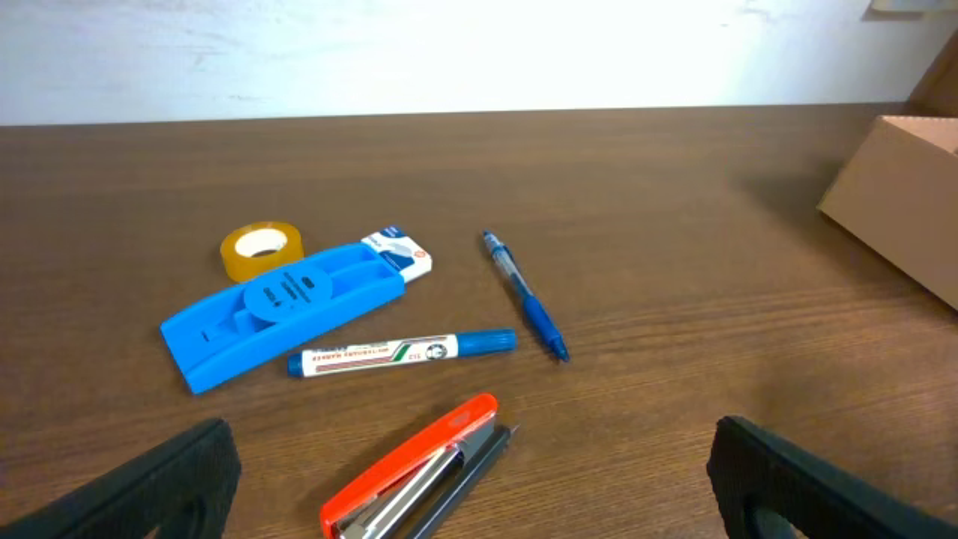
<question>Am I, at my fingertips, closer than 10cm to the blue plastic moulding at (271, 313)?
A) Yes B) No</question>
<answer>B)</answer>
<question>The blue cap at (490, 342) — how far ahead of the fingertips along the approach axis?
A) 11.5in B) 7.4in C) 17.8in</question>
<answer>B)</answer>
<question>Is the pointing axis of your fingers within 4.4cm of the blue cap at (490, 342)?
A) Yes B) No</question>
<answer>B)</answer>
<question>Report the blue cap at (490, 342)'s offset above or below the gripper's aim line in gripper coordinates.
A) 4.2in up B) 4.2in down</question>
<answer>B)</answer>
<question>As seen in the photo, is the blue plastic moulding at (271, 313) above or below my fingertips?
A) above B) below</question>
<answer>A)</answer>
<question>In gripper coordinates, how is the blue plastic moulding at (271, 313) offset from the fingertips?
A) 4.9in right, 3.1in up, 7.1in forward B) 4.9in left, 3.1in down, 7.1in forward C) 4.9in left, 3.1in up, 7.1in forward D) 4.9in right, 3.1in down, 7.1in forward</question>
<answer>B)</answer>
